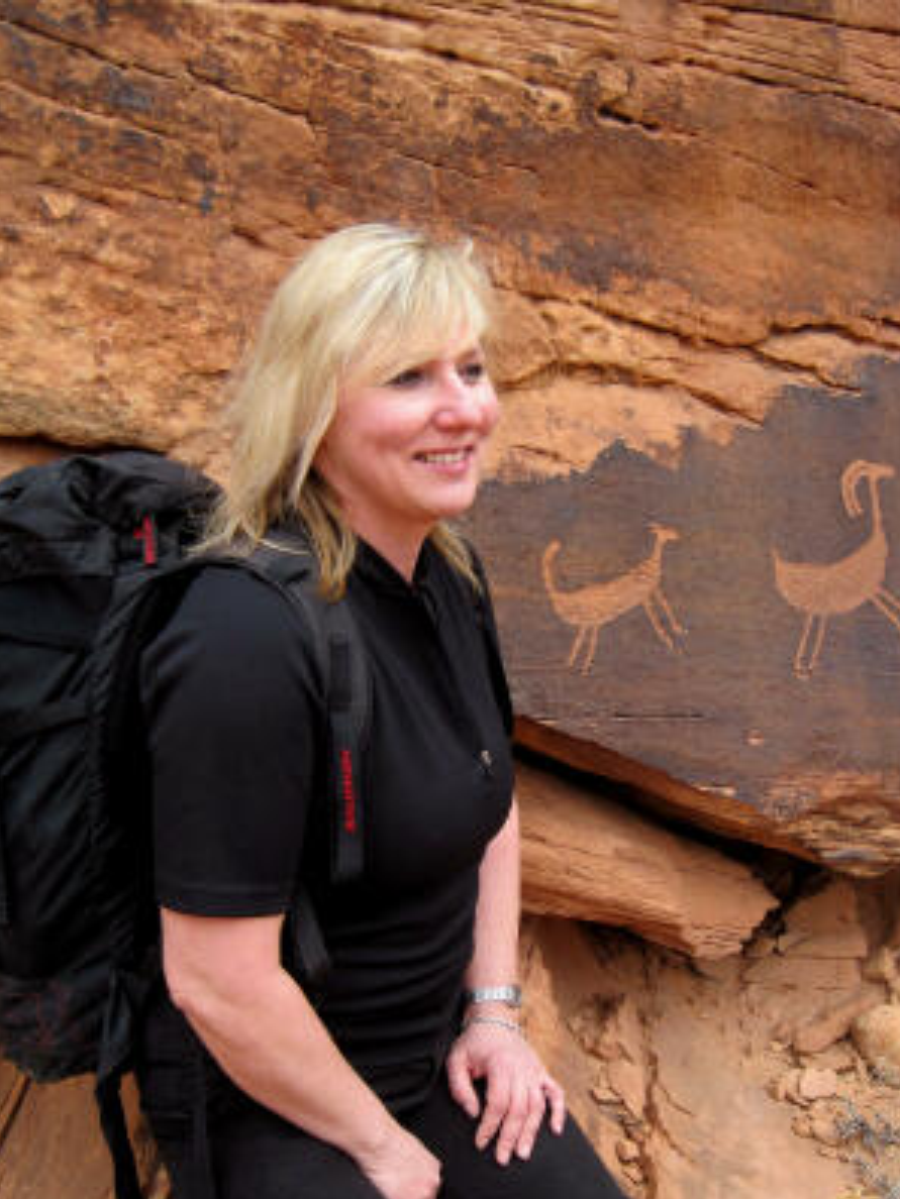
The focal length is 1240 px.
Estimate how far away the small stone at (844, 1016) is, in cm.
365.8
